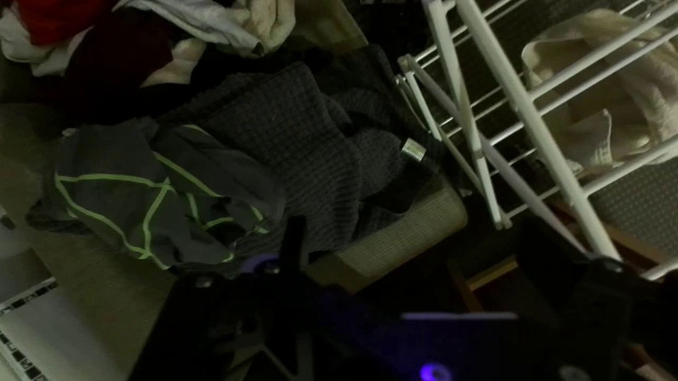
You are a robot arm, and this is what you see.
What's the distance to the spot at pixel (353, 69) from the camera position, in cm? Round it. 87 centimetres
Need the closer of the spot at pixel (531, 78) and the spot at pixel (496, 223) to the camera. the spot at pixel (496, 223)
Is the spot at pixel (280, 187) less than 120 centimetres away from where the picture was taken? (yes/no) yes
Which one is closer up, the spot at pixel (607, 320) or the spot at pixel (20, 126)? the spot at pixel (607, 320)
